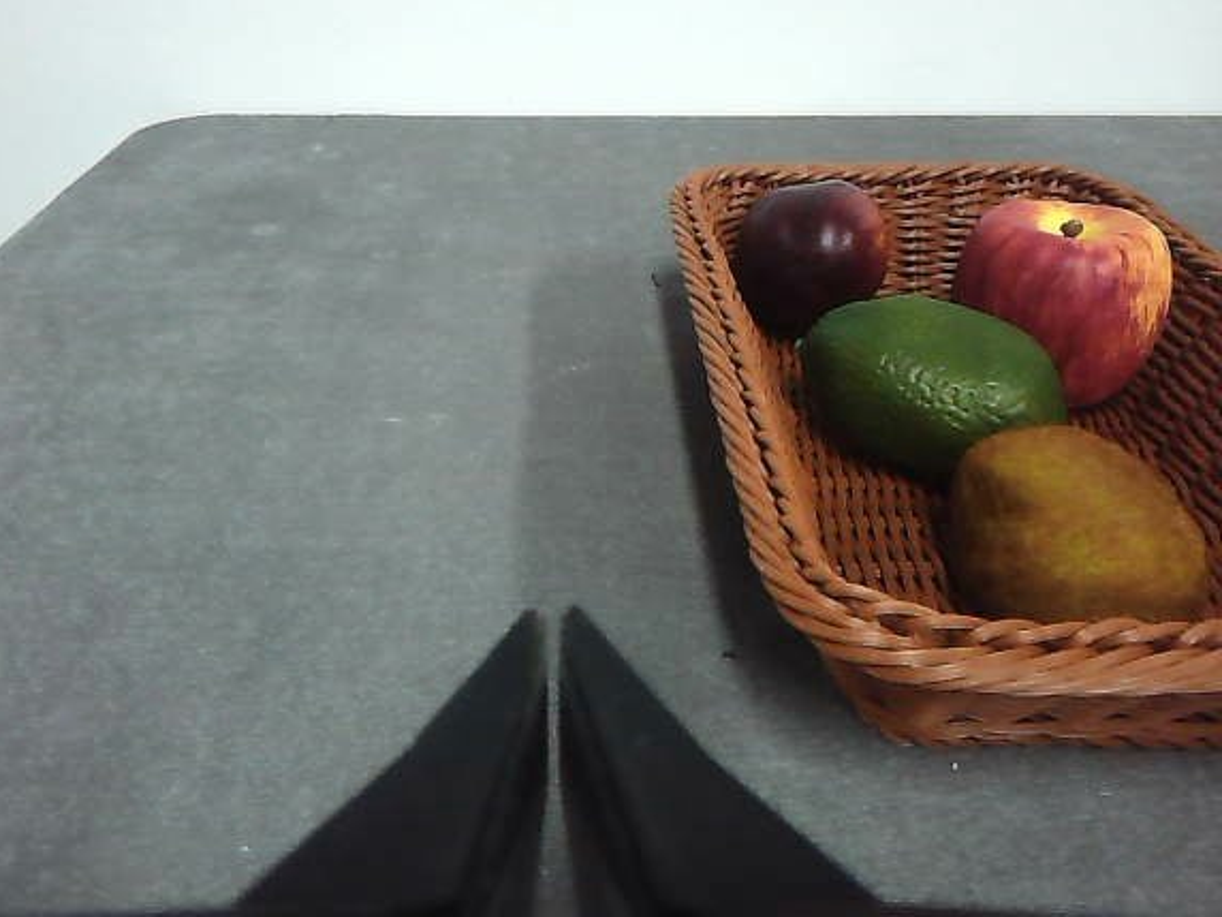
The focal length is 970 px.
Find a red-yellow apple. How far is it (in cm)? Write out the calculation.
Location: (1077, 274)
Edge pixels: (995, 208), (1150, 349)
Apparent size = √((1150 - 995)² + (349 - 208)²) = 210 px
Physical size ≈ 7.1 cm
Depth = focal length · physical size / apparent size = 970 · 7.1 / 210 = 32.8 cm
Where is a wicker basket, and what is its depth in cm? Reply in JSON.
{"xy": [840, 526], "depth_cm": 30.3}
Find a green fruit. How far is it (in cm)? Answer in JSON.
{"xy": [915, 377], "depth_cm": 30.2}
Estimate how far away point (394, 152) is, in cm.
63.9
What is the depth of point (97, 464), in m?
0.347
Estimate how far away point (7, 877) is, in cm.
21.8
